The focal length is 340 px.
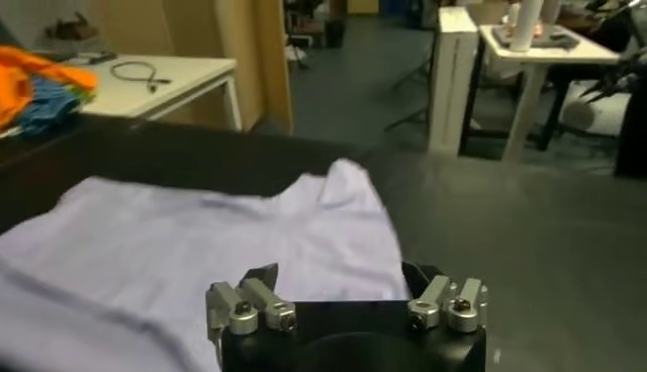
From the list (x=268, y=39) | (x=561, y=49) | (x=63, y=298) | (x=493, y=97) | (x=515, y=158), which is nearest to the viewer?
(x=63, y=298)

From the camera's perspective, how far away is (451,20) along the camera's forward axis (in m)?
1.30

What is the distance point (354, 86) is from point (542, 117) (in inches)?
68.96

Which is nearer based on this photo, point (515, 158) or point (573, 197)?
point (573, 197)

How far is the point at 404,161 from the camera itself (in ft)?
2.01

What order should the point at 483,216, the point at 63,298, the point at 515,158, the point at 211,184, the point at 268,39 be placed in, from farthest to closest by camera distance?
the point at 268,39 → the point at 515,158 → the point at 211,184 → the point at 483,216 → the point at 63,298

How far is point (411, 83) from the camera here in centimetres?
342.9

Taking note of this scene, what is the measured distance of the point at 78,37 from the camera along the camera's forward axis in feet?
10.09

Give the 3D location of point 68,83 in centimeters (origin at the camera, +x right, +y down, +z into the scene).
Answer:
(-74.9, -30.9, 96.2)

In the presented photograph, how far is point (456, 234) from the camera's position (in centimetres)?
44.8

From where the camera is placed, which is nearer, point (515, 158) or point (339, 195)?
point (339, 195)

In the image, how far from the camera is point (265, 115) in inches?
99.20

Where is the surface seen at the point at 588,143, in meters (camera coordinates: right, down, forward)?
(1.688, -0.302, 2.136)

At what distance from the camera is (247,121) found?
2299 mm

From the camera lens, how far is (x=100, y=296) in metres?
0.39

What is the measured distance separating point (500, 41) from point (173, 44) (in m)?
1.89

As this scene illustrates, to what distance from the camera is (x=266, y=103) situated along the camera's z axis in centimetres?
248.3

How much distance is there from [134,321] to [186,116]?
7.502 ft

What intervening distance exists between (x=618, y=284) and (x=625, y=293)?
0.01 meters

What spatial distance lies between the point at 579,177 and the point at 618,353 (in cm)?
31.5

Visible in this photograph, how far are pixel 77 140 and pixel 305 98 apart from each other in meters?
2.61

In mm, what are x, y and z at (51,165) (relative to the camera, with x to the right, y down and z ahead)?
(-590, -53, 711)
